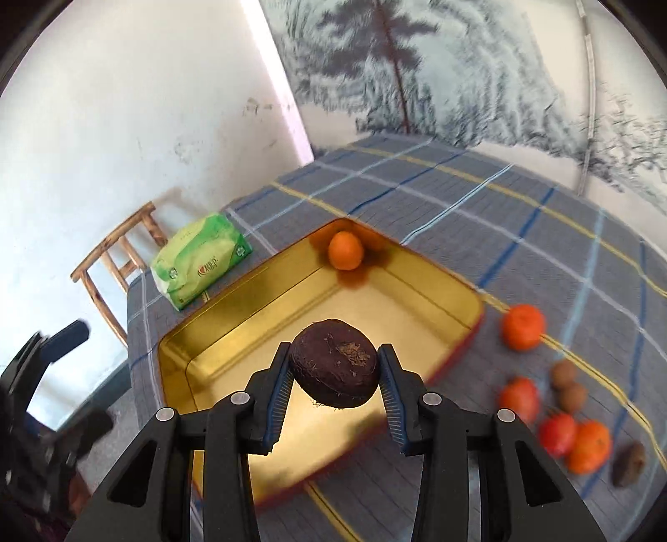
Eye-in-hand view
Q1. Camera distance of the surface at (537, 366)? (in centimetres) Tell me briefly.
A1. 15.4 cm from the camera.

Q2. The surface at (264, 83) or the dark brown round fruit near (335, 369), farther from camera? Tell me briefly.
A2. I'd go with the surface at (264, 83).

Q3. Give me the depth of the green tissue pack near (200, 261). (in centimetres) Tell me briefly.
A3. 29.6 cm from the camera.

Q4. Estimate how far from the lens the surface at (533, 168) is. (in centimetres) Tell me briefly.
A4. Close to 42.1 cm.

